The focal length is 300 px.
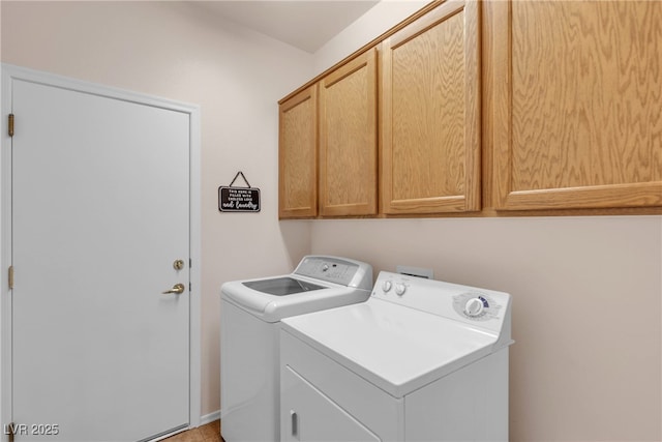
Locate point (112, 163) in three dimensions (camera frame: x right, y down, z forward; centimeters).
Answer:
(-122, -32, 170)

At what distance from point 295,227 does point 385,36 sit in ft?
4.82

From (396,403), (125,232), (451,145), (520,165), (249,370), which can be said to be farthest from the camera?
(125,232)

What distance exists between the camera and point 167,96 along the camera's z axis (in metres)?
1.88

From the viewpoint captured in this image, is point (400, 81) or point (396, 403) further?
point (400, 81)

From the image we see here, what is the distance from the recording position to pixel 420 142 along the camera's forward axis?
127cm

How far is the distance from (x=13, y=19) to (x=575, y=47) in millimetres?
2344

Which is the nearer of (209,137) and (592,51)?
(592,51)

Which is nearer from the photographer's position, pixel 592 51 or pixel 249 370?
pixel 592 51

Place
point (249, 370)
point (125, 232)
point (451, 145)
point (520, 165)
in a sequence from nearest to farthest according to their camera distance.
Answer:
point (520, 165) → point (451, 145) → point (249, 370) → point (125, 232)

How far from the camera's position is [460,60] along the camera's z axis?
112cm

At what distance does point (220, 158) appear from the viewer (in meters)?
2.07

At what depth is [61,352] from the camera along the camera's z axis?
5.19 ft

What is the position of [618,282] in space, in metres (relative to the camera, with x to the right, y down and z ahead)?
(0.96, 0.20, 1.02)

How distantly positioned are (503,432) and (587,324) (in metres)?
0.49

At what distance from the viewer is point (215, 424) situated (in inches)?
78.2

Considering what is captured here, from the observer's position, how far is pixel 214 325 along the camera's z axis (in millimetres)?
2055

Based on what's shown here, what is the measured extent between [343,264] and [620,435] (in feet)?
4.30

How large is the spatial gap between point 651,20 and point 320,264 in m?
1.71

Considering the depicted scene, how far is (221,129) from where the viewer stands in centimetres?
207

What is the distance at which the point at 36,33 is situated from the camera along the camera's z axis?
1517 millimetres

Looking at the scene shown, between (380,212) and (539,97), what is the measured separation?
76 centimetres

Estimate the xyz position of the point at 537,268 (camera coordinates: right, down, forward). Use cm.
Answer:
(82, 19, 121)
